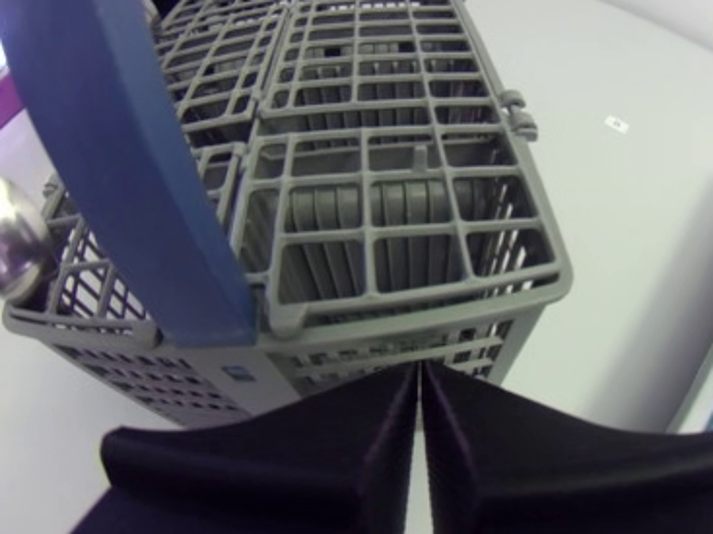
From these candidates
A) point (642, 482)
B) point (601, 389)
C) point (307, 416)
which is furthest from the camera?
point (601, 389)

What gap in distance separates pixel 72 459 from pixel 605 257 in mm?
316

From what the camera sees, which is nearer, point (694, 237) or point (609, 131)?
point (694, 237)

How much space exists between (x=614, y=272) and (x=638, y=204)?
61 millimetres

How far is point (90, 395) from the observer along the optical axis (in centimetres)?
20.8

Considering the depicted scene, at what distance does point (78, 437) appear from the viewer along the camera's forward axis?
0.20 meters

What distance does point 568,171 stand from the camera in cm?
25.7

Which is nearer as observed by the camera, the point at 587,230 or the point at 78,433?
the point at 78,433

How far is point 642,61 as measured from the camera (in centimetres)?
33.4

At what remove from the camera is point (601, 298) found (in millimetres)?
205

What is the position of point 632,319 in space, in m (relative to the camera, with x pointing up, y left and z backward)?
(-0.029, -0.141, -0.195)

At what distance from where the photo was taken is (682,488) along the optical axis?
1.30 inches

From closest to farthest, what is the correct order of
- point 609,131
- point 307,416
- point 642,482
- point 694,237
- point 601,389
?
point 642,482 < point 307,416 < point 601,389 < point 694,237 < point 609,131

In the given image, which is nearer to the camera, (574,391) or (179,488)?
(179,488)

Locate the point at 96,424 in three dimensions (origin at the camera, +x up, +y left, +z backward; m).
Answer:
(-0.084, 0.144, -0.199)

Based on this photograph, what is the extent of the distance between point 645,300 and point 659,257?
3.4 cm

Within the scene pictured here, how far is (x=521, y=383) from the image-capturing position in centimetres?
18.7

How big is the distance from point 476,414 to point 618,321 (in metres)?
0.17

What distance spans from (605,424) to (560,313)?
6.1 cm

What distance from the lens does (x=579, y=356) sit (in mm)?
190

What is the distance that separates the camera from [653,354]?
0.18m

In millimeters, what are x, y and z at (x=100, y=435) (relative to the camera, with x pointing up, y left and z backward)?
(-89, 140, -195)

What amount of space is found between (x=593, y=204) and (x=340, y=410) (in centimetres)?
23.4
